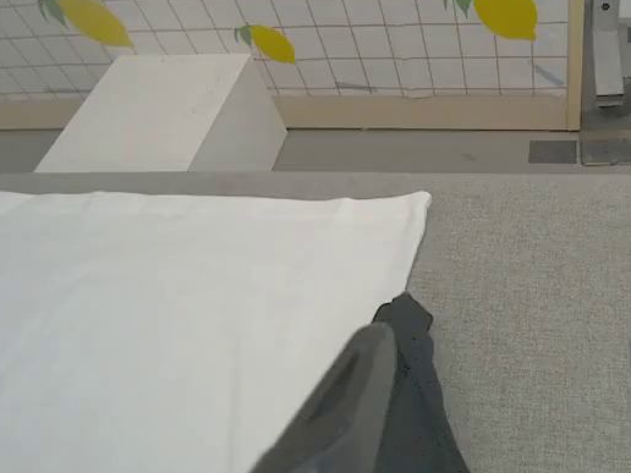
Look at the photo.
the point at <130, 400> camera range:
0.333 meters.
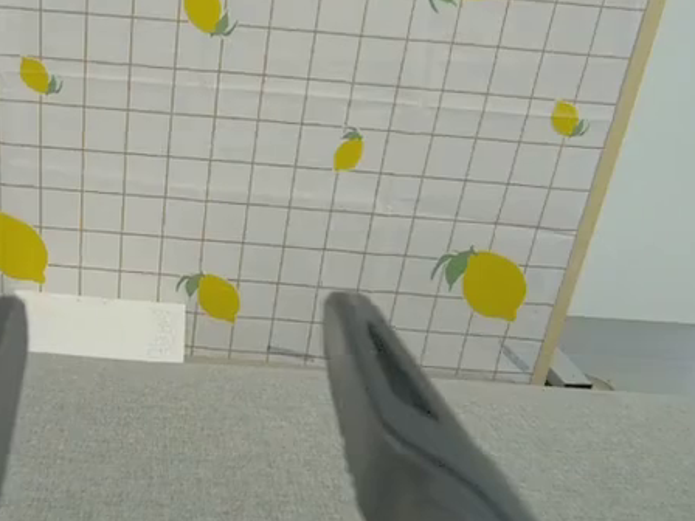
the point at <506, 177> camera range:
0.967 meters.
